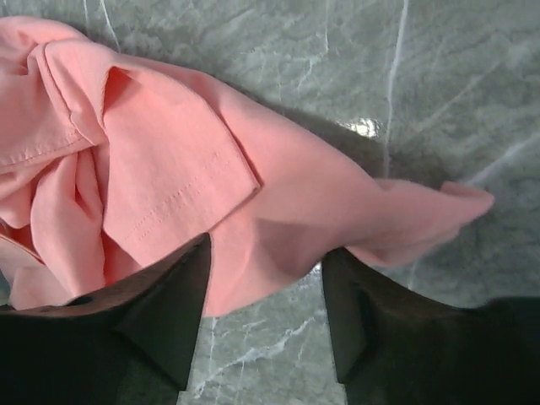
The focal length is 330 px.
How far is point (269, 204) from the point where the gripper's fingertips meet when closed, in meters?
0.017

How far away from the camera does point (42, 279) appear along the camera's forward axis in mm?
304

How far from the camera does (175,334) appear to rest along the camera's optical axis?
10.0 centimetres

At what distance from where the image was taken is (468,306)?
0.142 metres

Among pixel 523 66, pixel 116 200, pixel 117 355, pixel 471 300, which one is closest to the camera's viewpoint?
pixel 117 355

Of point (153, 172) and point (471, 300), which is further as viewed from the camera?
point (153, 172)

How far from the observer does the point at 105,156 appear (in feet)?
0.712

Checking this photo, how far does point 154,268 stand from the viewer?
10.2 cm

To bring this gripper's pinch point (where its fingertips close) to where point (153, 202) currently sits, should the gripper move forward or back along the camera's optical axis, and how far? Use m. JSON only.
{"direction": "forward", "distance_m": 0.031}

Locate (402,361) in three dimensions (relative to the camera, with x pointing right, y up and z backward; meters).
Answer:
(0.021, -0.027, -0.055)

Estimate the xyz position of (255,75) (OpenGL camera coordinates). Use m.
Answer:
(-0.011, 0.063, -0.167)

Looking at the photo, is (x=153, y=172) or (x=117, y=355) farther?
(x=153, y=172)

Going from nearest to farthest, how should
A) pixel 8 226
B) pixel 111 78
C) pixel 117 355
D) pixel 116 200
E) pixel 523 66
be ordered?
pixel 117 355, pixel 523 66, pixel 111 78, pixel 116 200, pixel 8 226

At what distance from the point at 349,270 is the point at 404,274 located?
66 mm

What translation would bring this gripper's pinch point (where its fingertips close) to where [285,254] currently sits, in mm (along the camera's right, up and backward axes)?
(9, -6, -2)

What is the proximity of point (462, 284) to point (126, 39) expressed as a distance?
8.99 inches

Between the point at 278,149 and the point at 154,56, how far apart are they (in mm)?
111

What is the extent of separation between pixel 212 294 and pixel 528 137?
6.39 inches

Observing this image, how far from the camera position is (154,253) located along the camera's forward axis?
18.4cm

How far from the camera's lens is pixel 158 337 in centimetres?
8.5

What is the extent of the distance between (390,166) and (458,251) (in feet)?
0.150

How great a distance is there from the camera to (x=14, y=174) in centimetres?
20.9

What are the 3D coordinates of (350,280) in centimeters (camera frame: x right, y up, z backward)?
(2.0, -2.2, -9.2)

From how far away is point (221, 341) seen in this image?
8.57 inches

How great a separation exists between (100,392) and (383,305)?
0.060 m

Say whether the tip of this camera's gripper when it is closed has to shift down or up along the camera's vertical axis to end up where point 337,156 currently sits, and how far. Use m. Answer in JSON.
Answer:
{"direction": "up", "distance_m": 0.036}

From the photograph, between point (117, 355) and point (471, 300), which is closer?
point (117, 355)
